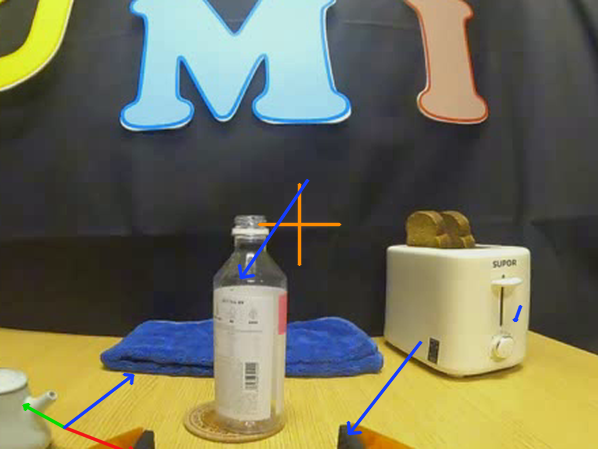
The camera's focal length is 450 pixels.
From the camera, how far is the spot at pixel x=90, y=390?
40.3 cm

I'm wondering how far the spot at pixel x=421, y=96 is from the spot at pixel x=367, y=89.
9.0 cm

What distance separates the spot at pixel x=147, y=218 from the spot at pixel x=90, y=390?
29.9 cm

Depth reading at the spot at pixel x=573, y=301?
66.4 cm

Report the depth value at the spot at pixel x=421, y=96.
65.4 cm

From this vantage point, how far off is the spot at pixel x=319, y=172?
63.7 cm

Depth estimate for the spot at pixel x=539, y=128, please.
66.8 cm

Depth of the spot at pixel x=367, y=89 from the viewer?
64.6 cm

